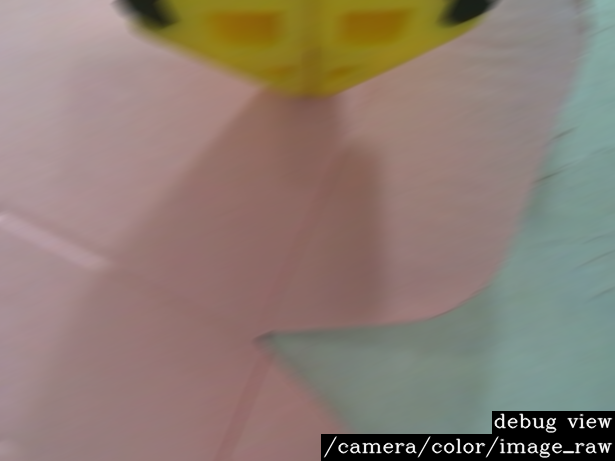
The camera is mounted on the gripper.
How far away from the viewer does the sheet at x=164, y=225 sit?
approx. 0.092 m
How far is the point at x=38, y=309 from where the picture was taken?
approx. 0.091 m
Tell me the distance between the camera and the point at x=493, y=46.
approx. 0.094 m
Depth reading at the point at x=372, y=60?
approx. 0.074 m
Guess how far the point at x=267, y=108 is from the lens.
approx. 0.095 m
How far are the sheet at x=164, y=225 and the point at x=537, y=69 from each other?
approx. 0.087 m
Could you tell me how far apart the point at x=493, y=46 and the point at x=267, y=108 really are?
approx. 0.051 m
